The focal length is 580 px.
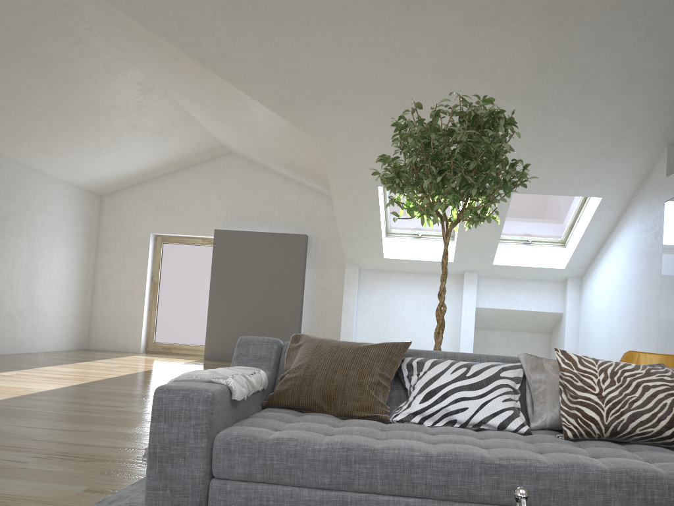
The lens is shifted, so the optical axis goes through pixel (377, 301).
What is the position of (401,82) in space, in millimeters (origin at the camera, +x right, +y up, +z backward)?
(233, 2097, -5588)

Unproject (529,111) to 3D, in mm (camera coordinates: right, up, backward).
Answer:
(1507, 1879, -5789)

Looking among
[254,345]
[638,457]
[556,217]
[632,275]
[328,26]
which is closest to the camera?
[638,457]

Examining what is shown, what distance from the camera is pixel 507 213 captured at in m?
7.45

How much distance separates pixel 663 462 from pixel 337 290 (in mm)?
8475

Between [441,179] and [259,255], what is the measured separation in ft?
24.6

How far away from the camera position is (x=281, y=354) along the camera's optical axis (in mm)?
2697

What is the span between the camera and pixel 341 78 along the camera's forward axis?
221 inches

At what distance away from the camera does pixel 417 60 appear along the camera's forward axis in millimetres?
5335

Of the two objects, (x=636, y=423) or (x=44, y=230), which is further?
(x=44, y=230)

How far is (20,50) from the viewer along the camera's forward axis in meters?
6.11

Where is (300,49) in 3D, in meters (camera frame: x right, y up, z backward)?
(-0.70, 2.30, -5.34)

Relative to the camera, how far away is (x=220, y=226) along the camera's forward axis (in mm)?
10385

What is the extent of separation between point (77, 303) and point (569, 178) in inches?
324

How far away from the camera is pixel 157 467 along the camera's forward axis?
1.86m

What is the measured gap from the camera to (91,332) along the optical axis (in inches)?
413

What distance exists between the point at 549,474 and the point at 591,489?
13 centimetres

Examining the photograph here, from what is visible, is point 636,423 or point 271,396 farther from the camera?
point 271,396

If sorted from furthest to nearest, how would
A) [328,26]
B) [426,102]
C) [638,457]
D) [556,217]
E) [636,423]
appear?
[556,217], [426,102], [328,26], [636,423], [638,457]

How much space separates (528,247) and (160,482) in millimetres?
7593

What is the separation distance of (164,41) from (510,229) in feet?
17.0

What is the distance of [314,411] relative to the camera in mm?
2369
